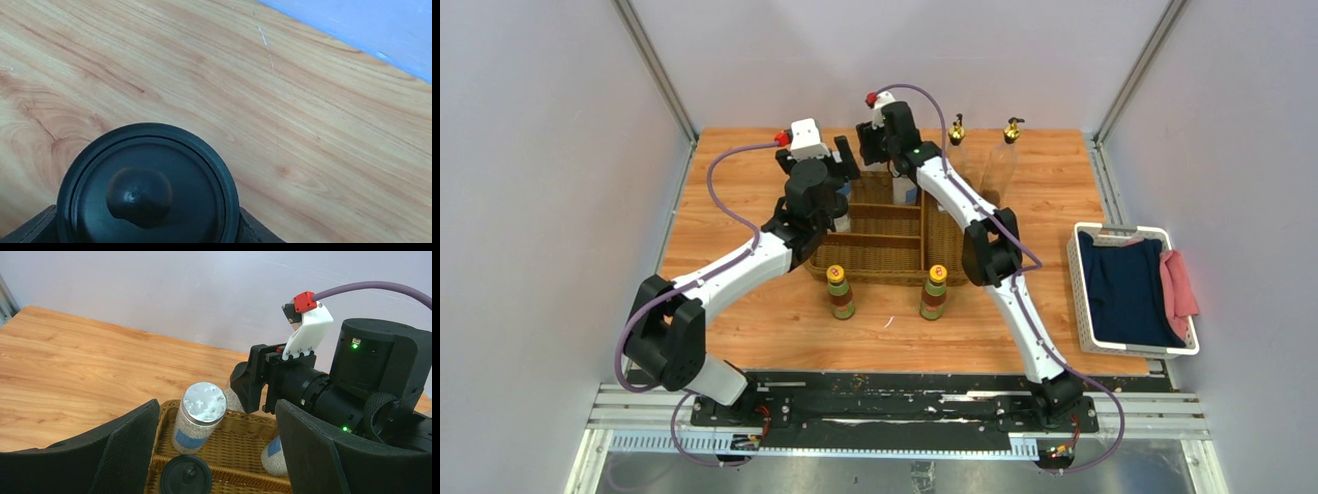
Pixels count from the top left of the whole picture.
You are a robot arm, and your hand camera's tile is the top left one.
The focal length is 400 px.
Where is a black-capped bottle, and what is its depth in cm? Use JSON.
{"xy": [147, 192], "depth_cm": 9.9}
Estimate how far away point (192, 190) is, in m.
0.132
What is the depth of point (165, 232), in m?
0.129
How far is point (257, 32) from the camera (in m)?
0.267
